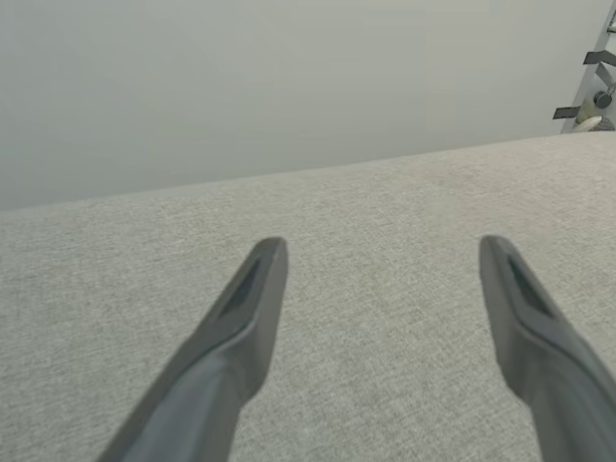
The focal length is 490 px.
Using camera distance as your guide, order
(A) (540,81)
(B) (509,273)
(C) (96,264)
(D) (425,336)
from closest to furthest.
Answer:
(B) (509,273)
(D) (425,336)
(C) (96,264)
(A) (540,81)

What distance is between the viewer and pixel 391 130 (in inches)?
24.75

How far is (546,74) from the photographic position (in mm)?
690

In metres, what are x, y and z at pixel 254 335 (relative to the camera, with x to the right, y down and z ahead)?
(-0.009, 0.017, 0.081)

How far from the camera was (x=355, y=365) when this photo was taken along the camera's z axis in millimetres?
186

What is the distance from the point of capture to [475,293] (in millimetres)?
226

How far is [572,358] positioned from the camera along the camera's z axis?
71 mm

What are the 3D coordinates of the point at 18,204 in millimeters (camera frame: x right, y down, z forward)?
(-277, -26, 492)

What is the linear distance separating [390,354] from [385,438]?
1.44 inches

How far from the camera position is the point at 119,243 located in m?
0.24

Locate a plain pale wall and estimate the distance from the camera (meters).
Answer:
(122, 27), 0.440 meters

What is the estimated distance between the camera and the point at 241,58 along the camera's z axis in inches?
19.55

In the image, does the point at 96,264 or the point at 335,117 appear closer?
the point at 96,264

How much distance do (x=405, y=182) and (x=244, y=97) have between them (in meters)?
0.25

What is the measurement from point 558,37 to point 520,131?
0.15 m

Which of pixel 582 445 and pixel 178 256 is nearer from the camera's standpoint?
pixel 582 445

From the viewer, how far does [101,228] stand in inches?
10.12

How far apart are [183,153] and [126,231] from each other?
0.950 ft
